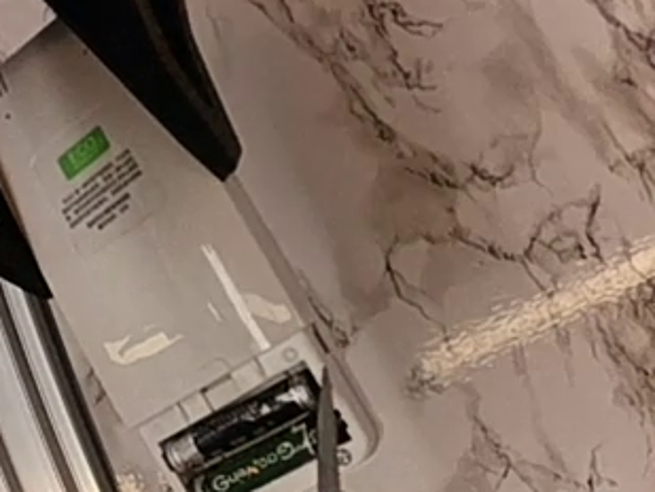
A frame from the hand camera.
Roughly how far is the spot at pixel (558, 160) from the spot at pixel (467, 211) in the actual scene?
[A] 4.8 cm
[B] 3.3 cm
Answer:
A
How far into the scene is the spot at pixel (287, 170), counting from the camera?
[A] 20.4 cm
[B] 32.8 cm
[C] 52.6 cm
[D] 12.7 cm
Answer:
B
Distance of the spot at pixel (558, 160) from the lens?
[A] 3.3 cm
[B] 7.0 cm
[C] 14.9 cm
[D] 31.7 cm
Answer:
D
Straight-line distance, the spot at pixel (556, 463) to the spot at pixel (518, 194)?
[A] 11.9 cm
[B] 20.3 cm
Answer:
A
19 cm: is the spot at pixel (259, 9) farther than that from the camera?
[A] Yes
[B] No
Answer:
A
